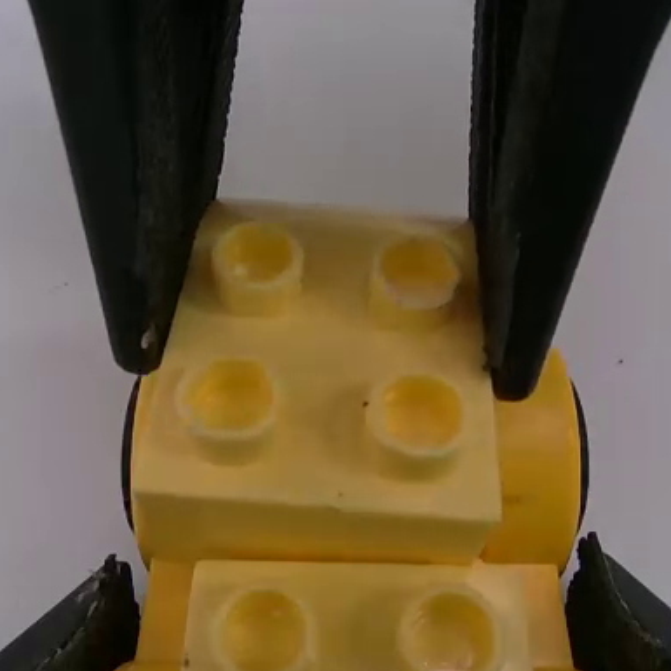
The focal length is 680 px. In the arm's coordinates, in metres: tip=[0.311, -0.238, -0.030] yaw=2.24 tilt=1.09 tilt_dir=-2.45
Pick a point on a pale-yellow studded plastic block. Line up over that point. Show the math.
Pale-yellow studded plastic block: pixel (316, 473)
Going straight down, the gripper lands at: (333, 602)
Error right in the picture ≈ 0.001 m
Error up in the picture ≈ 0.001 m
Picture right, in the arm's axes = (cos(yaw), sin(yaw)) = (cos(2.24), sin(2.24)) = (-0.620, 0.784)
Picture up, in the arm's axes = (-sin(yaw), cos(yaw)) = (-0.784, -0.620)
Move = error right · picture right + error up · picture up = 0.001 · (-0.620, 0.784) + 0.001 · (-0.784, -0.620) = (-0.001, 0.000) m
Goal = tip + move = (0.311, -0.238) + (-0.001, 0.000) = (0.310, -0.238) m
Distance to move = √((-0.001)² + 0.000²) = 0.001 m
Lined up already (within 0.02 m)? 0.001 < 0.02, so yes
